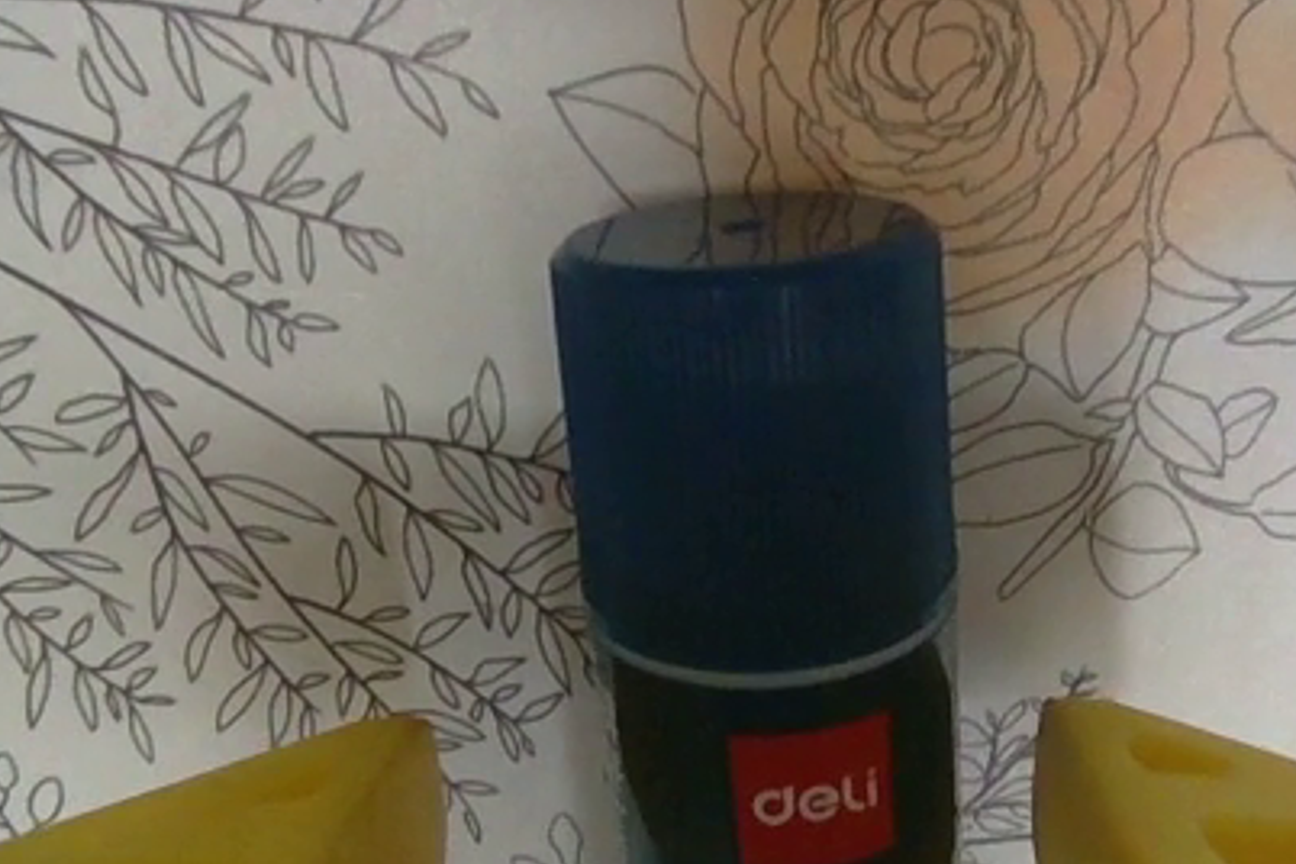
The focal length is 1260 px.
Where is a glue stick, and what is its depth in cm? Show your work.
Pixel: (752, 472)
Edges: (604, 649), (952, 632)
Span in pixels = sqrt((952 - 604)^2 + (649 - 632)^2) = 348 px
Real span: about 2.2 cm
Distance = focal length * real span / span in pixels = 1260 * 2.2 / 348 = 8.0 cm
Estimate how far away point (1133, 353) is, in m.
0.096
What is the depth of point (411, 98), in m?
0.091
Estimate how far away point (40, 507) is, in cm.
9.9
